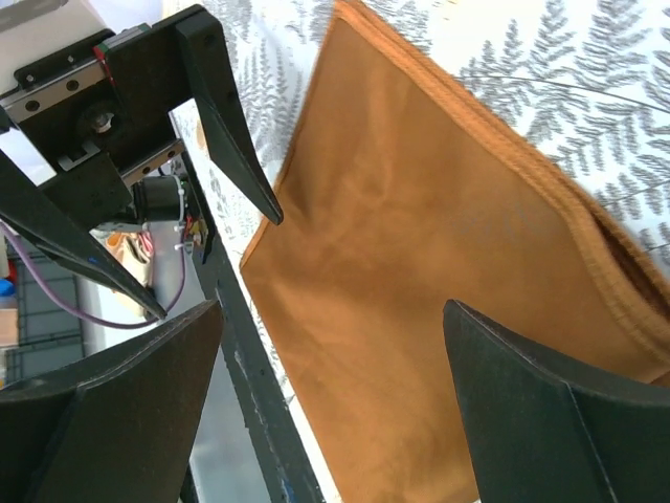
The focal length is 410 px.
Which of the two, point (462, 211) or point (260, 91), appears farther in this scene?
point (260, 91)

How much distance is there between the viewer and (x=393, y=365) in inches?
8.91

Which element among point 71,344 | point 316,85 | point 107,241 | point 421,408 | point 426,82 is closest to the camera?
point 426,82

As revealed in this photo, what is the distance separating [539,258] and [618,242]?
0.026 metres

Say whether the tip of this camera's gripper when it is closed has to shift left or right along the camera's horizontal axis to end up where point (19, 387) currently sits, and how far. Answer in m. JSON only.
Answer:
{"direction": "left", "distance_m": 0.055}

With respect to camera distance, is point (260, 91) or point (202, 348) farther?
point (260, 91)

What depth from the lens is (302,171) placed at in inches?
11.53

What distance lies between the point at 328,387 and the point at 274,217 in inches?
4.81

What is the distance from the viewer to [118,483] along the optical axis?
0.079 m

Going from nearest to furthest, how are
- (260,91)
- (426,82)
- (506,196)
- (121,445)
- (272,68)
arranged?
(121,445) < (506,196) < (426,82) < (272,68) < (260,91)

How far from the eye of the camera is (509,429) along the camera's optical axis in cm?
9.3

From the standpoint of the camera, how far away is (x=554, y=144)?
144 millimetres

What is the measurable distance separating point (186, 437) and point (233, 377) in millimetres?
398

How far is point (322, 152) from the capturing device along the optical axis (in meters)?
0.268

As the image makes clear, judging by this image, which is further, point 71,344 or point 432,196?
point 71,344

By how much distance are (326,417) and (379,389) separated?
2.67 inches

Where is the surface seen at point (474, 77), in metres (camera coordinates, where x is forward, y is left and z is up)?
(0.169, -0.057, 0.074)

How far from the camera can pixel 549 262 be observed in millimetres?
147

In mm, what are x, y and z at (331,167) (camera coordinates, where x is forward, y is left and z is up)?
(261, 3, 56)

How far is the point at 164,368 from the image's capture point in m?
0.100

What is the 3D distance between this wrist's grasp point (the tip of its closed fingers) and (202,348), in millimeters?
47

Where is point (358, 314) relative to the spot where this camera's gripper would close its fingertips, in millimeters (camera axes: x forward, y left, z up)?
(99, -15, -16)

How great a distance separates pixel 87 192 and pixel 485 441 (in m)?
0.240

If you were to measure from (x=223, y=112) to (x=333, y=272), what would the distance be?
11.7 cm

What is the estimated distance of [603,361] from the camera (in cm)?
13.4

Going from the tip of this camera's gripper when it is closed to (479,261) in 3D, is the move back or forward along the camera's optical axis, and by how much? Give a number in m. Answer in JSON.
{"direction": "forward", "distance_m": 0.023}

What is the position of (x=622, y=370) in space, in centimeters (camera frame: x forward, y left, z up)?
(12.9, -9.1, -3.6)
